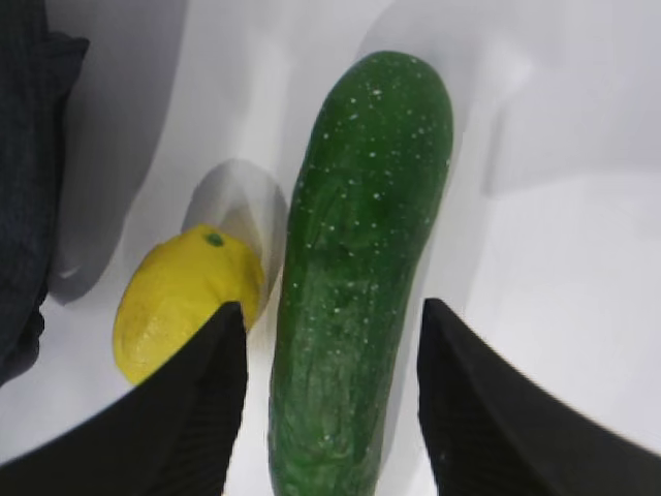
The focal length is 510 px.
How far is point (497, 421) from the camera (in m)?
0.07
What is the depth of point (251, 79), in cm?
20.6
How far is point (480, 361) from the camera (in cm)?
9.0
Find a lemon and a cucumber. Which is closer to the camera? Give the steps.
Lemon: at (200, 271), depth ≈ 18.3 cm
Cucumber: at (368, 190), depth ≈ 13.7 cm
Comparison: 13.7 < 18.3
Closer: cucumber
